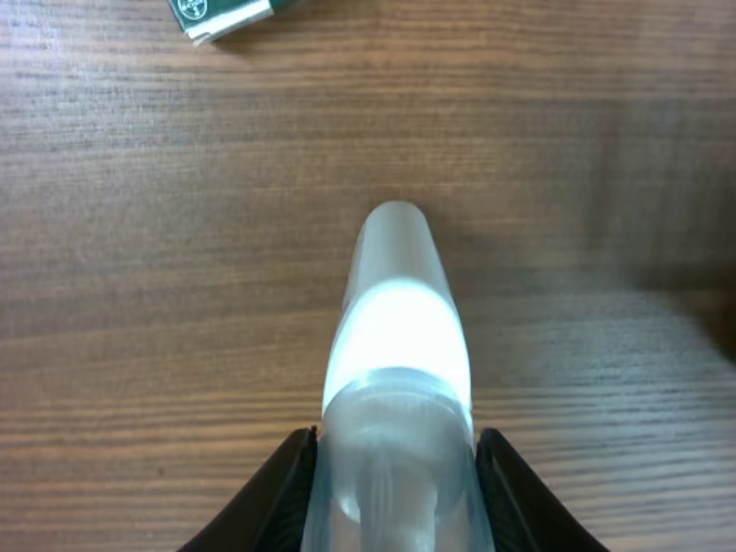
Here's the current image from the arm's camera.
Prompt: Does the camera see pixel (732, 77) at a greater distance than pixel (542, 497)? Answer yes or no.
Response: yes

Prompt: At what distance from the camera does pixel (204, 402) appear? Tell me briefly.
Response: 8.3 in from the camera.

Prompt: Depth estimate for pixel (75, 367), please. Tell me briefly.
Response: Estimated at 7.9 in.

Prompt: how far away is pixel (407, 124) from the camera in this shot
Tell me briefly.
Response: About 7.1 in.

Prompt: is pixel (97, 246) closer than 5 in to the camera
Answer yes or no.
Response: no

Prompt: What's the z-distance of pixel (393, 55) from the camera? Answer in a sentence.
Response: I'd estimate 6.8 in.

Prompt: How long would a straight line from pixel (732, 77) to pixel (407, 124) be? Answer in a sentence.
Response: I get 5.0 in.

